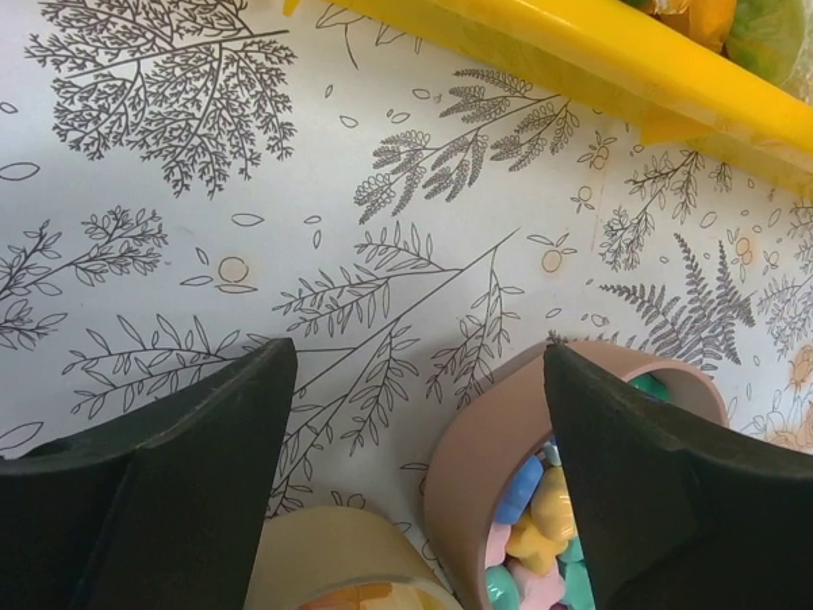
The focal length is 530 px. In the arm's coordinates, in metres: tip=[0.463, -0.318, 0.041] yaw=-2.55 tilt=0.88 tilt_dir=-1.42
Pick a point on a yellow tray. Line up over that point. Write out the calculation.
Yellow tray: at (524, 18)
Spot straight below the gripper: (391, 342)
Gap right in the picture ~ 0.001 m
Gap up in the picture ~ 0.075 m
Picture right, in the arm's axes = (cos(yaw), sin(yaw)) = (cos(-2.55), sin(-2.55)) = (-0.830, -0.558)
Picture up, in the arm's axes = (-sin(yaw), cos(yaw)) = (0.558, -0.830)
Move = gap right * picture right + gap up * picture up = 0.001 * (-0.830, -0.558) + 0.075 * (0.558, -0.830) = (0.041, -0.063) m
New position = tip + move = (0.463, -0.318) + (0.041, -0.063) = (0.504, -0.381) m
Length of the move = sqrt(0.041**2 + (-0.063)**2) = 0.075 m
Lined up to begin with (within 0.02 m)? 0.075 >= 0.02, so no
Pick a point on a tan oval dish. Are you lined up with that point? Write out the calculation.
Tan oval dish: at (503, 428)
Spot straight below the gripper: (391, 342)
Gap right in the picture ~ 0.028 m
Gap up in the picture ~ -0.025 m
Picture right, in the arm's axes = (cos(yaw), sin(yaw)) = (cos(-2.55), sin(-2.55)) = (-0.830, -0.558)
Picture up, in the arm's axes = (-sin(yaw), cos(yaw)) = (0.558, -0.830)
Move = gap right * picture right + gap up * picture up = 0.028 * (-0.830, -0.558) + (-0.025) * (0.558, -0.830) = (-0.037, 0.005) m
New position = tip + move = (0.463, -0.318) + (-0.037, 0.005) = (0.426, -0.313) m
Length of the move = sqrt((-0.037)**2 + 0.005**2) = 0.037 m
Lined up (within 0.02 m)? 0.037 >= 0.02, so no
